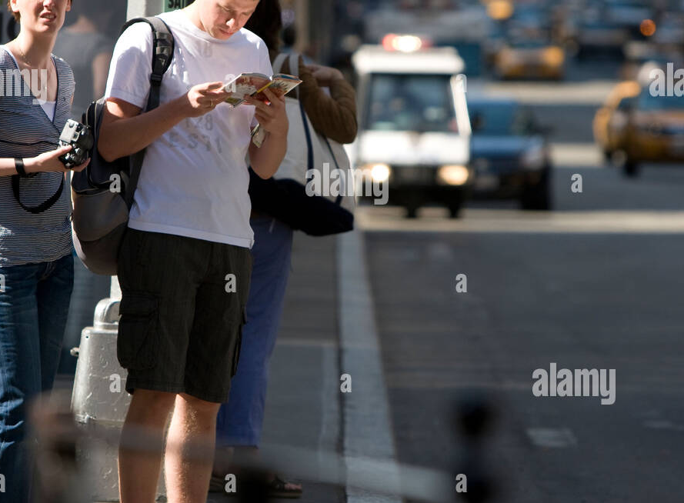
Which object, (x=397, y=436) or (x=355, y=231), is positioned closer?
(x=397, y=436)

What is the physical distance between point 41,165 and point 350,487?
197 inches

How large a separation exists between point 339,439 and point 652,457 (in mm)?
1546

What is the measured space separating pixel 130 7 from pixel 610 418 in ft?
21.1

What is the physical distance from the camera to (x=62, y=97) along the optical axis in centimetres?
1094

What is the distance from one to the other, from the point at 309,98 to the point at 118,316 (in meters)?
1.36

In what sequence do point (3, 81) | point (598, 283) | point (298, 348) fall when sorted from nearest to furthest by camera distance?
point (3, 81)
point (298, 348)
point (598, 283)

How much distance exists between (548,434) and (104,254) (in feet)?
25.4

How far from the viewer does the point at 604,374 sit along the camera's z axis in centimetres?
2151

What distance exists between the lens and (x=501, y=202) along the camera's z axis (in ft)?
170

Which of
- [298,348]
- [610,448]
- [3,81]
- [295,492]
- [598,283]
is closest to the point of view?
[3,81]

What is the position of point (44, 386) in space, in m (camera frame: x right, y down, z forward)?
(-0.94, 0.43, 11.05)

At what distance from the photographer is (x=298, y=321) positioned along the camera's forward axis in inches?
1001

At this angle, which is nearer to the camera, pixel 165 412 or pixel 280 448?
pixel 165 412

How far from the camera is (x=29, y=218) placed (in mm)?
10665

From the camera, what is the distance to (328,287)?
30145 mm

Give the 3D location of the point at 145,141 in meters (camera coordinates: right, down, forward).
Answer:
(-0.58, -0.32, 10.35)

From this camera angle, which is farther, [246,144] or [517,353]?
[517,353]

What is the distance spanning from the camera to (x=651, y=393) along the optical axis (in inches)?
801

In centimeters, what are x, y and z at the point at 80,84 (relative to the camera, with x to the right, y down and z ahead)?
(-122, -78, 1634)

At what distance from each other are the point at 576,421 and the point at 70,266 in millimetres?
8166

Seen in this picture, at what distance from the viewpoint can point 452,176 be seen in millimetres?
44554

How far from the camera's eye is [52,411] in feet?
38.4
